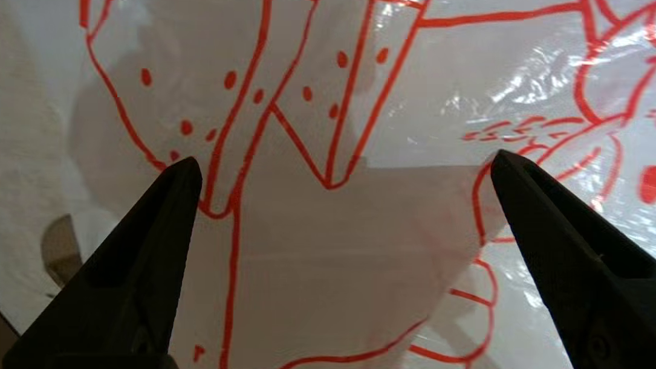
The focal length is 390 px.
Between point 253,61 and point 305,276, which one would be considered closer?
point 253,61

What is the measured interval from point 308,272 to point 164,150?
91 mm

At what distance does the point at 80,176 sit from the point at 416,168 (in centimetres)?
16.5

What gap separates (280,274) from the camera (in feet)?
0.648

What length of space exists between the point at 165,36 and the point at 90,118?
5.7cm

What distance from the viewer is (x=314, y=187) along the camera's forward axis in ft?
0.604

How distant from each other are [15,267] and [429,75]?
241 millimetres

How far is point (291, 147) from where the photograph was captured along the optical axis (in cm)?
17.9

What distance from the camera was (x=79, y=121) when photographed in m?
0.184

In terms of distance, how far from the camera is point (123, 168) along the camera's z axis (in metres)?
0.187

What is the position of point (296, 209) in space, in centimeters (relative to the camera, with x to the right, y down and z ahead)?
(-1.5, 1.2, 18.7)

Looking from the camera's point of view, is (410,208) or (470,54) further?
(410,208)

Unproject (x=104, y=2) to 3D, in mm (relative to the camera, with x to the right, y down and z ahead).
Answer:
(-96, -78, 163)

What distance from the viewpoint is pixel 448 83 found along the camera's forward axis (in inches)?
6.54

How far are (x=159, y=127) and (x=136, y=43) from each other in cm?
3.8

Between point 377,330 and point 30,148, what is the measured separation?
19.9 centimetres

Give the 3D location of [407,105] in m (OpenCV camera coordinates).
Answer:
(0.033, -0.034, 0.170)

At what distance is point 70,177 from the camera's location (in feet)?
0.634

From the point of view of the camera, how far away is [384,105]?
0.170 meters

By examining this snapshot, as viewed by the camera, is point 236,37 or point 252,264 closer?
point 236,37

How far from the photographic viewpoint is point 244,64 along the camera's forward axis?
16.8 cm
